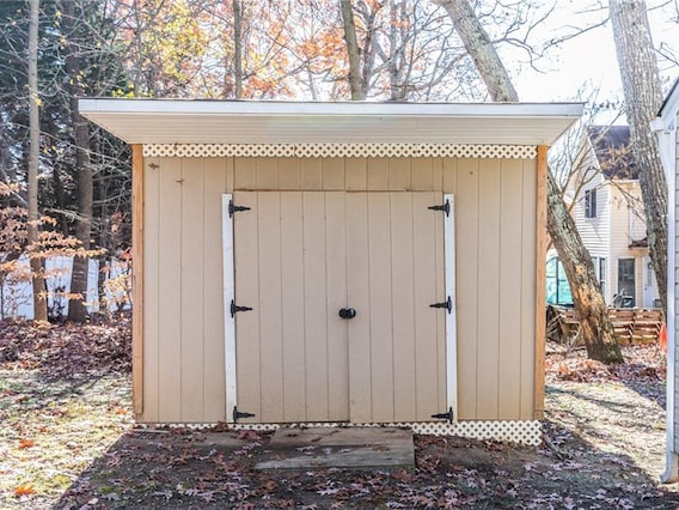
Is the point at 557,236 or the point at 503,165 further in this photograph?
the point at 557,236

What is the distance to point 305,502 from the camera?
11.1 feet

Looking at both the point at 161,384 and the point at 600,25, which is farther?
the point at 600,25

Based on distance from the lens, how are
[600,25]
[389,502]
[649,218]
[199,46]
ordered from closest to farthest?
[389,502] → [649,218] → [600,25] → [199,46]

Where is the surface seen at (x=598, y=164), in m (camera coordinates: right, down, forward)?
(6.36, -2.22, 14.88)

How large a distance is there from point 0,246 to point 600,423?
9.25 meters

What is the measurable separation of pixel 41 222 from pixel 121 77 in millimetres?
3555

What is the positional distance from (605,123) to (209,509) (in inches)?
508

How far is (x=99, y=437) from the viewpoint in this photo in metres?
4.47

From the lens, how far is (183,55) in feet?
35.1

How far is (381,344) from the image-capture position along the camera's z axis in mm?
4501

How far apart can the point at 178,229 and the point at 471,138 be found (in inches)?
87.8

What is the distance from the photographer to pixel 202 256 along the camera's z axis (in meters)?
4.54

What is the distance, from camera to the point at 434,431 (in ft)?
14.7

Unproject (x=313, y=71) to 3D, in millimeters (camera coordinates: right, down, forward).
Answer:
(-524, -3744, 12412)

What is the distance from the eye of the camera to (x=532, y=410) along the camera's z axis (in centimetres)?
446

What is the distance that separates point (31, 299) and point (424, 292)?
34.7 feet

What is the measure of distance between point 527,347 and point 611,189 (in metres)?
13.3

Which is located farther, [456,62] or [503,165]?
[456,62]

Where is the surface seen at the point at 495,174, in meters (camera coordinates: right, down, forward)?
(1.15, -0.59, 4.46)

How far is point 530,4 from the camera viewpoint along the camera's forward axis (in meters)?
9.93

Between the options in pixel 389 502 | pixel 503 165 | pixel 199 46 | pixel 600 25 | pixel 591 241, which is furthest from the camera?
pixel 591 241

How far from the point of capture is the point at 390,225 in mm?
4489
